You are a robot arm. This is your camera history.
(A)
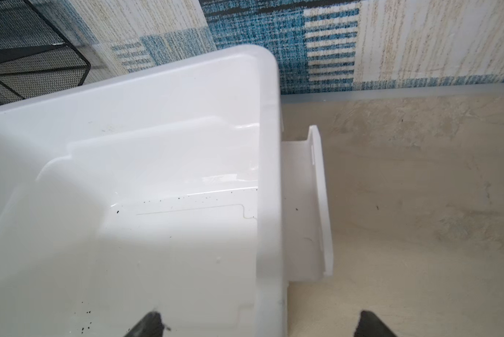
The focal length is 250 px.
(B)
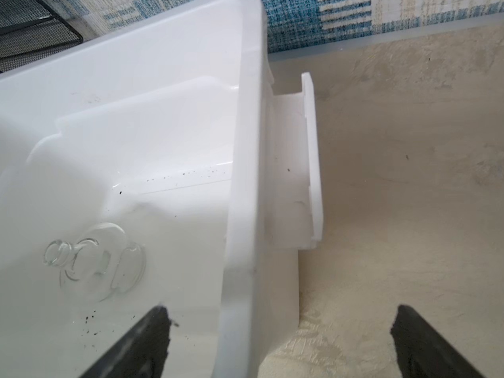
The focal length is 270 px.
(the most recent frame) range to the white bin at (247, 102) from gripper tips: 97 mm
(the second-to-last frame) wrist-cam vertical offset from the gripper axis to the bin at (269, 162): 36 mm up
